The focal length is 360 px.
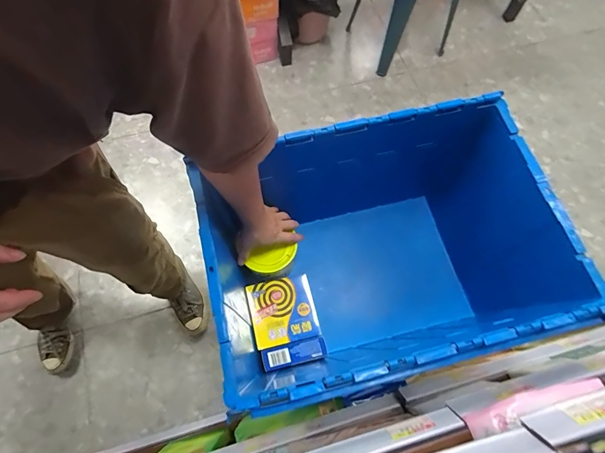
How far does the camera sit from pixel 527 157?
0.651m

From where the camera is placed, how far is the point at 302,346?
75.0cm

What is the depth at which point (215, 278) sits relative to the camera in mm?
555

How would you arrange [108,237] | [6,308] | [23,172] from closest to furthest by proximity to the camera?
[6,308] → [23,172] → [108,237]

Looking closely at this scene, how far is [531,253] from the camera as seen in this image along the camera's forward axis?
0.693 metres

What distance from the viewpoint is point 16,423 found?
1.218m

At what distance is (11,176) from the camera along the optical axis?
0.403 m

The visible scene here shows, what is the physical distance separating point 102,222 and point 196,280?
85.4 cm

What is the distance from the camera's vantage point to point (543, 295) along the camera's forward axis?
68.7 centimetres

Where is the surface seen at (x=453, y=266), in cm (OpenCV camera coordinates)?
(37.5, 10.1, 91.9)

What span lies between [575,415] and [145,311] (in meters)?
1.303

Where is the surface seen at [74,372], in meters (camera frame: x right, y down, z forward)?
(-0.819, 0.524, 1.247)

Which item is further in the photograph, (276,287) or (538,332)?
(276,287)

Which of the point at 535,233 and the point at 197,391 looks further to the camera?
the point at 197,391

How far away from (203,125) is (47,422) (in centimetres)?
138.6

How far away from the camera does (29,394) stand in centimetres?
125.0

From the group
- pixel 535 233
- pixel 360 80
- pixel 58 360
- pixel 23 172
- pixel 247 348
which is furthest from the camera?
pixel 360 80

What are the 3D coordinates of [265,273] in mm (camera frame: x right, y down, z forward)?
(-83, 104, 796)

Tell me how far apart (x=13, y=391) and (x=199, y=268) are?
782 mm

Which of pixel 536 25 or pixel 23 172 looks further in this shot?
pixel 536 25

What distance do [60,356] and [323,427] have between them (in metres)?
0.965

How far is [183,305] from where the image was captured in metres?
1.282

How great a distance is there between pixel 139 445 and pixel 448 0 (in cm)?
246.0
